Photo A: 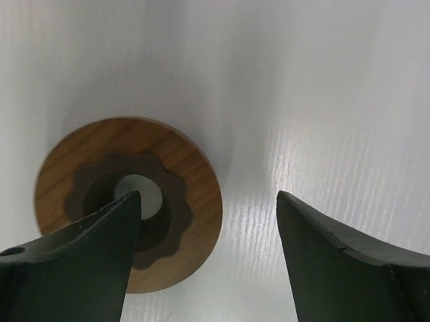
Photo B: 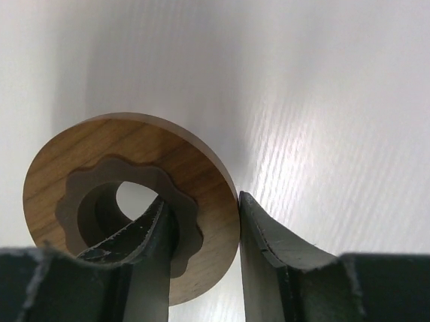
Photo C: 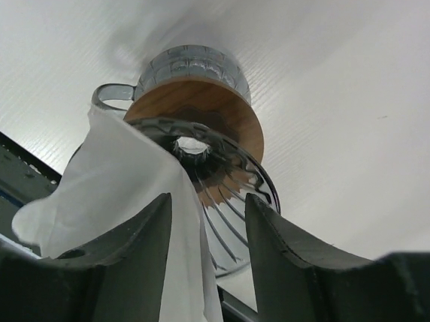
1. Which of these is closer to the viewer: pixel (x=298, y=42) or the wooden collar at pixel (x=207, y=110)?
wooden collar at pixel (x=207, y=110)
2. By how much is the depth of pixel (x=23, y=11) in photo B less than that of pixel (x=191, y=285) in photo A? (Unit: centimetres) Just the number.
4.3
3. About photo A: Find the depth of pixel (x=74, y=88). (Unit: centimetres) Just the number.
16.1
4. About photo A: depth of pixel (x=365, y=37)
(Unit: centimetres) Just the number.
16.0
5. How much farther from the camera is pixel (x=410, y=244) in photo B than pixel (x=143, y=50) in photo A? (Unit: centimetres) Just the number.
2.6
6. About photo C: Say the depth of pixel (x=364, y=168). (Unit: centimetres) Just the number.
35.0
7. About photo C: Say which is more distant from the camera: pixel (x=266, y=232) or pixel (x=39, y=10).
pixel (x=39, y=10)
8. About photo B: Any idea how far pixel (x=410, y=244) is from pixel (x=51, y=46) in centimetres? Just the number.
23.9
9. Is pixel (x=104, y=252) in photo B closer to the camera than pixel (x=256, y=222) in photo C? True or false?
true
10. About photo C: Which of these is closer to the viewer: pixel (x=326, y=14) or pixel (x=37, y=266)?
pixel (x=37, y=266)
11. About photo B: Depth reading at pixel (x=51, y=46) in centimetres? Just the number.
15.3
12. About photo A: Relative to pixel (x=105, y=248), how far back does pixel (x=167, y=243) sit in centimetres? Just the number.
5.8
